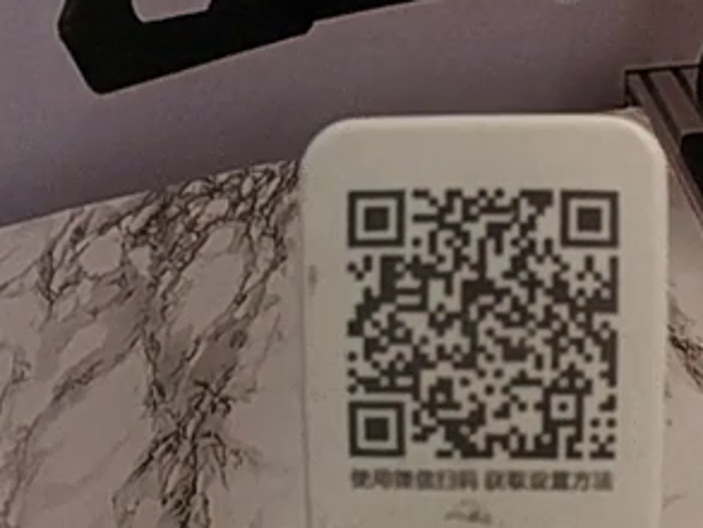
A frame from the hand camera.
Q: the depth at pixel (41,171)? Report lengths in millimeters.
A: ~722 mm
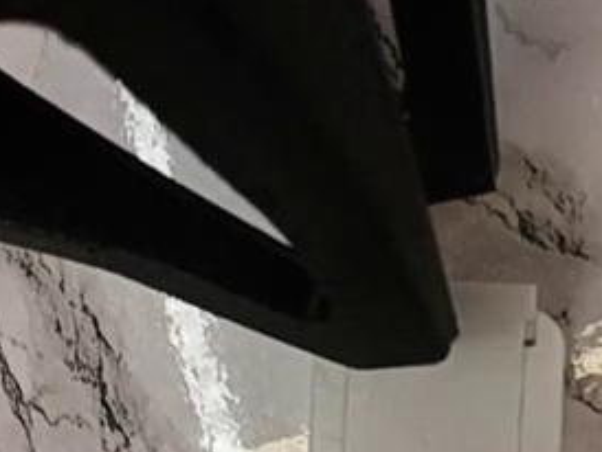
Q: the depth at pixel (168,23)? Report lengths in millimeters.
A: ~38 mm
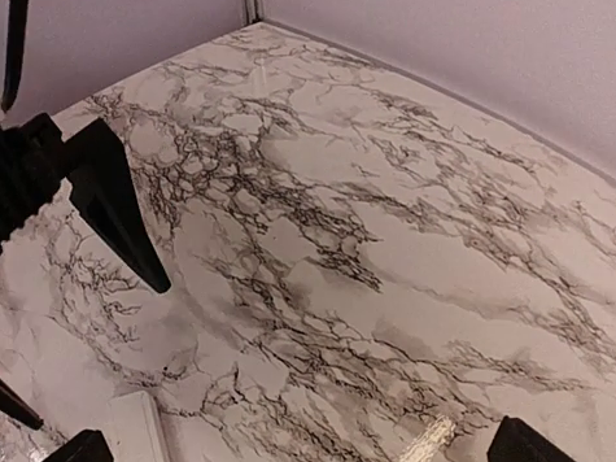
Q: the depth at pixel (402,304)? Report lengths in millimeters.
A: ~361 mm
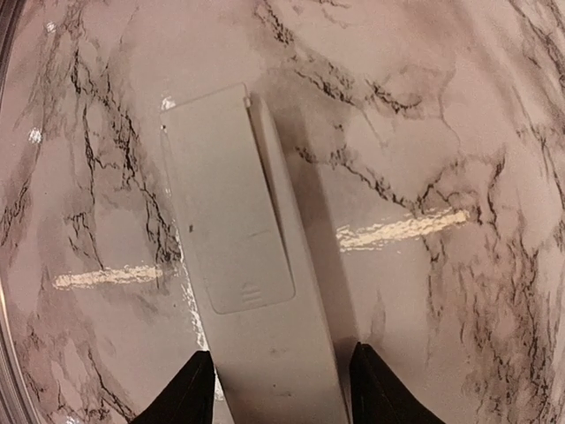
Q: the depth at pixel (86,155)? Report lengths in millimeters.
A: ~115 mm
